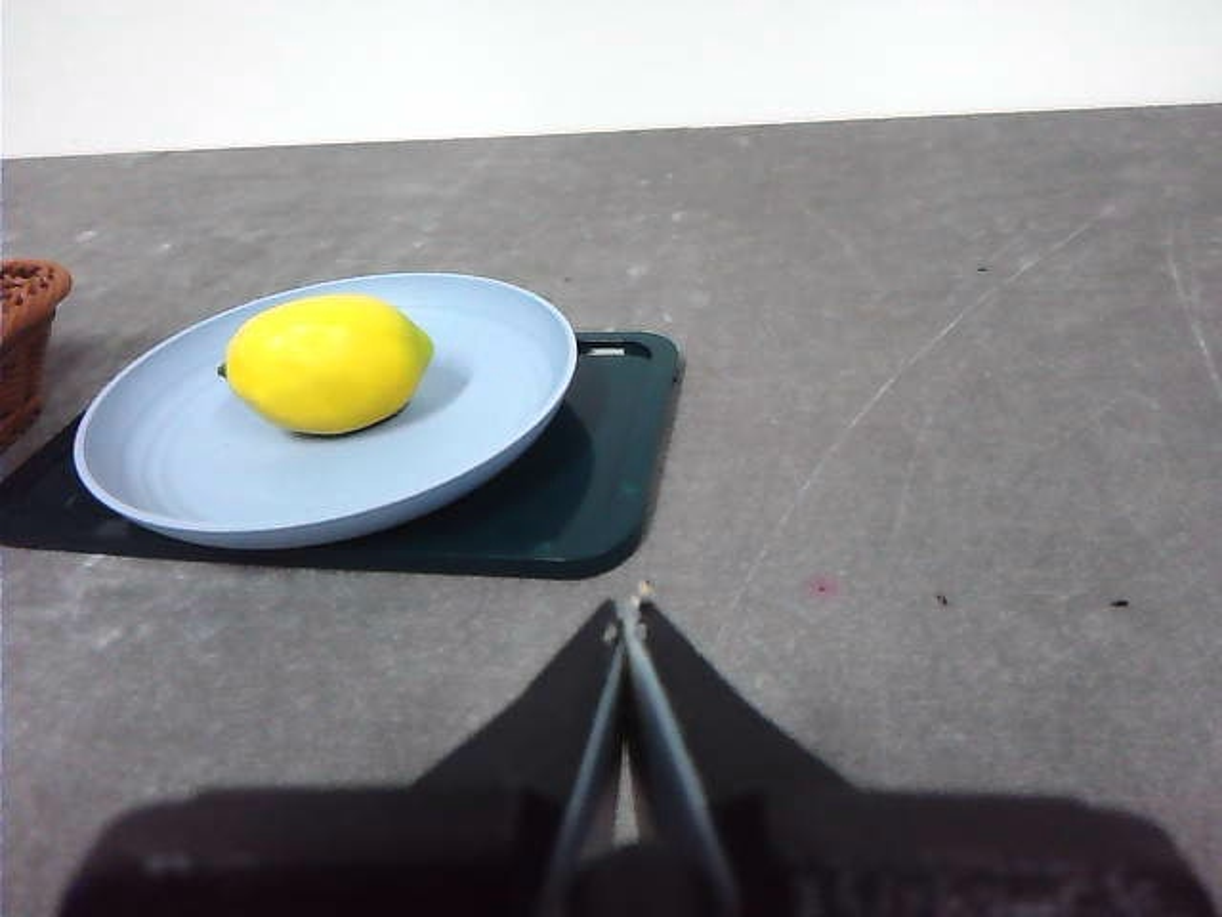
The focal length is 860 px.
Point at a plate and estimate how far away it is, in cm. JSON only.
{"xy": [172, 449], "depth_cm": 35.6}
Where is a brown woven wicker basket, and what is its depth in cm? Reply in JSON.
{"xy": [35, 285], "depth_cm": 38.2}
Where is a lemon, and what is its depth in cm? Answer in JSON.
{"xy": [333, 363], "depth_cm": 33.1}
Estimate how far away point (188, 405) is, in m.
0.377
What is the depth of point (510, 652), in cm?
27.1
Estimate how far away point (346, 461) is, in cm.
34.8
